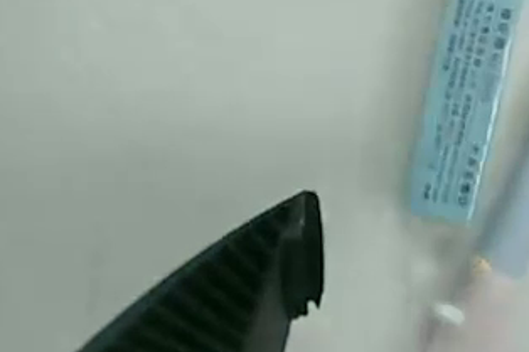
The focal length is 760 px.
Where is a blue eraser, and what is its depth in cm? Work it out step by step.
Pixel: (482, 12)
Endpoints: (430, 78), (501, 94)
Span in the image = √((501 - 430)² + (94 - 78)²) = 73 px
Real span ≈ 1.7 cm
Depth = focal length · real span / span in the image = 760 · 1.7 / 73 = 17.7 cm
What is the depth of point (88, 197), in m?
0.187
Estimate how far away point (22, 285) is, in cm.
18.7
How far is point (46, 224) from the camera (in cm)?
18.7
